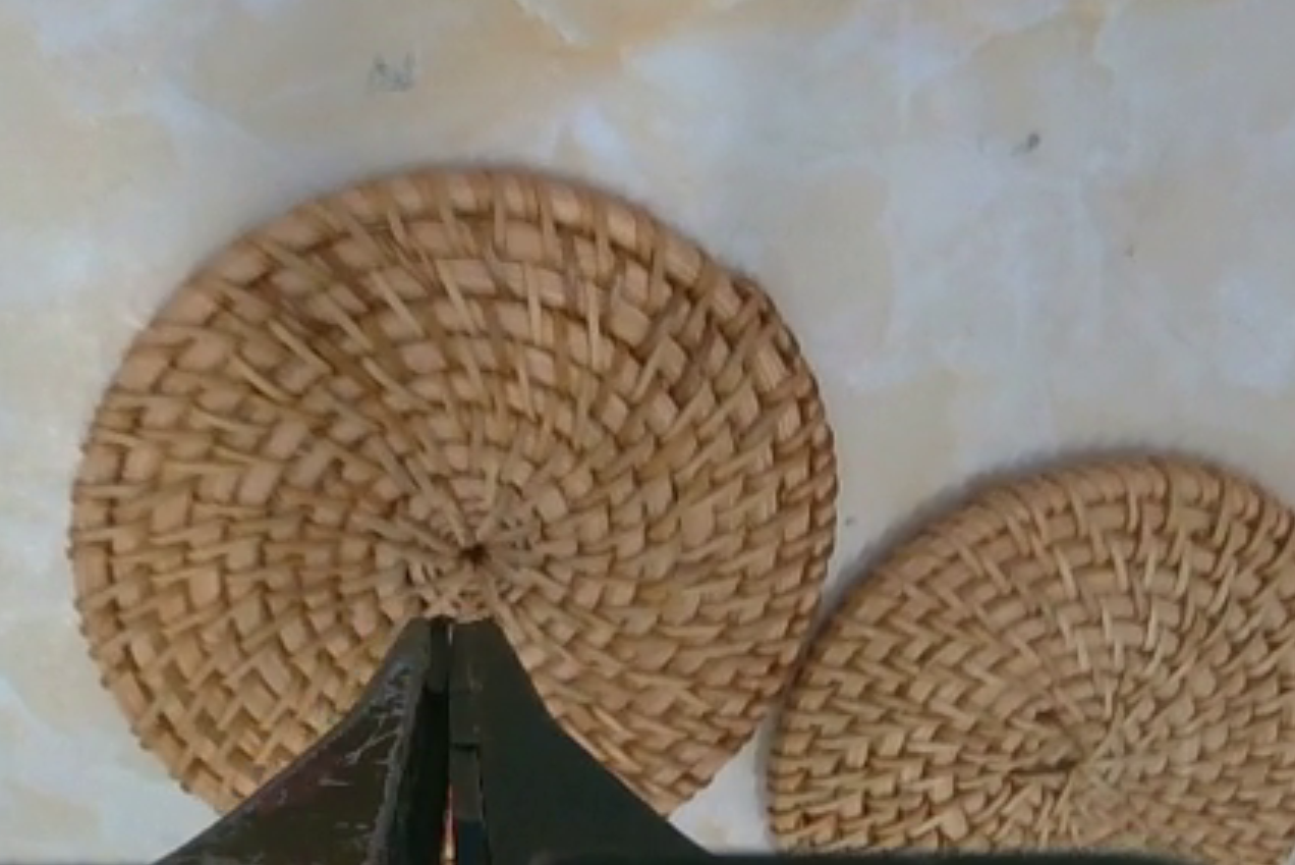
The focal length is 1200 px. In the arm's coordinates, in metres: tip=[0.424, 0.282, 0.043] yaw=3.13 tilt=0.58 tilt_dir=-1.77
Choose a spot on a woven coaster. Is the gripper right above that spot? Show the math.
Woven coaster: at (453, 392)
Spot straight below the gripper: (437, 569)
Offset right in the picture: about 0.003 m
Offset up in the picture: about 0.026 m
Picture right, in the arm's axes = (cos(yaw), sin(yaw)) = (cos(3.13), sin(3.13)) = (-1.000, 0.012)
Picture up, in the arm's axes = (-sin(yaw), cos(yaw)) = (-0.012, -1.000)
Move = offset right * picture right + offset up * picture up = 0.003 * (-1.000, 0.012) + 0.026 * (-0.012, -1.000) = (-0.003, -0.026) m
Target = tip + move = (0.424, 0.282) + (-0.003, -0.026) = (0.421, 0.256) m
Distance to move = sqrt((-0.003)^2 + (-0.026)^2) = 0.026 m
Lined up (within 0.02 m)? 0.026 >= 0.02, so no
